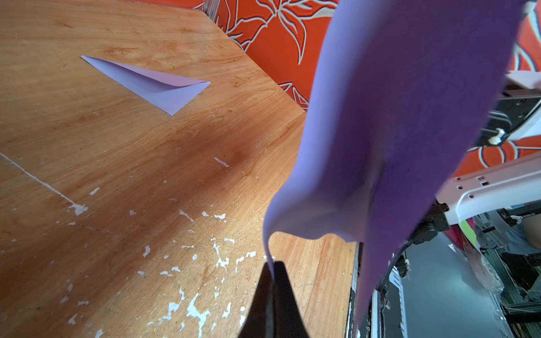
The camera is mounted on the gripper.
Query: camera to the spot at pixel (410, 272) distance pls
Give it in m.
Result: Roughly 0.431 metres.
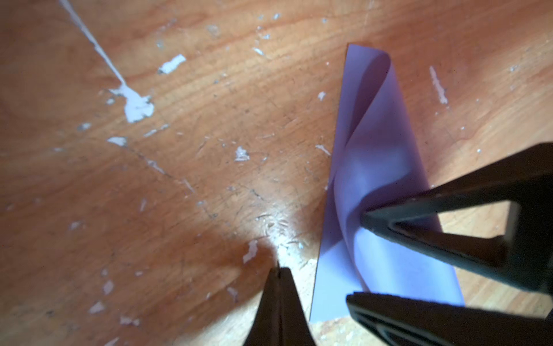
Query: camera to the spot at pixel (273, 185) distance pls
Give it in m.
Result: Roughly 0.097 metres.
